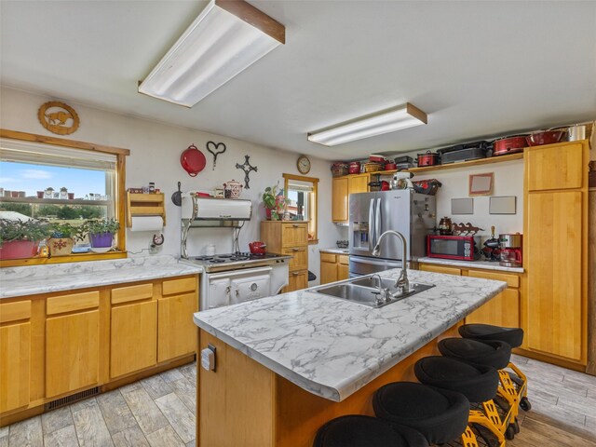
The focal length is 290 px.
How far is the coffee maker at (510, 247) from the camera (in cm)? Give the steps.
Endpoints: (511, 233), (511, 266)
True span ≈ 35.9 cm
Apparent span = 266 − 233 = 33 px
Distance from the camera = focal length × true span / apparent span = 290 × 35.9 / 33 = 315.5 cm
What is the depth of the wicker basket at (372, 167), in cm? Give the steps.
Endpoints: (364, 167), (381, 166)
True span ≈ 28.2 cm
Apparent span = √((381 − 364)² + (167 − 166)²) = 17 px
Distance from the camera = focal length × true span / apparent span = 290 × 28.2 / 17 = 481.1 cm
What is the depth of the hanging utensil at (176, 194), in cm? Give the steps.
Endpoints: (178, 181), (177, 206)
True span ≈ 28.3 cm
Apparent span = √((178 − 177)² + (206 − 181)²) = 25 px
Distance from the camera = focal length × true span / apparent span = 290 × 28.3 / 25 = 328.3 cm
